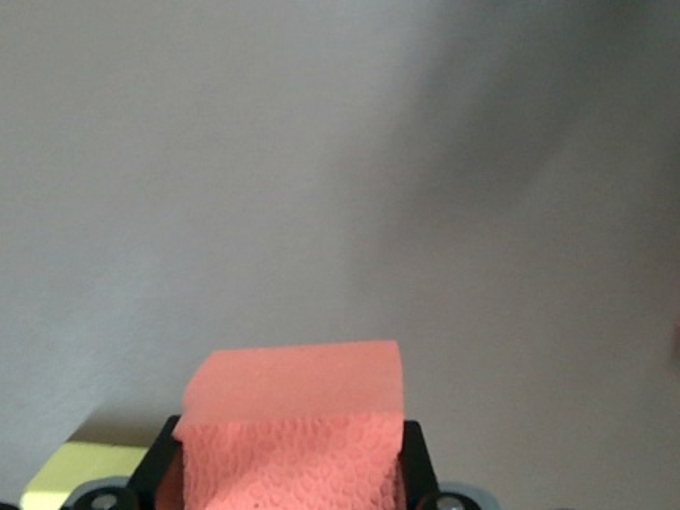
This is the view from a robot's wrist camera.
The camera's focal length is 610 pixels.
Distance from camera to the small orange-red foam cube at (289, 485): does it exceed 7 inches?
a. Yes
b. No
b
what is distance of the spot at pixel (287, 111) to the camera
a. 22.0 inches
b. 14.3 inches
b
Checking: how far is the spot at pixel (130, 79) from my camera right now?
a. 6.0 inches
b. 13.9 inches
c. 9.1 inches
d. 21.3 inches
b
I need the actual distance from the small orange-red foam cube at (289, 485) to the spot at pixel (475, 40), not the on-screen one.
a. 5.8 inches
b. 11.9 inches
b
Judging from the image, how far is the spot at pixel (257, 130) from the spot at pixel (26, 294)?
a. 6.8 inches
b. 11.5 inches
a
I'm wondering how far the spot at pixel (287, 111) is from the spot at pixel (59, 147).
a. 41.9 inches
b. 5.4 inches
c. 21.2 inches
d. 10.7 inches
b
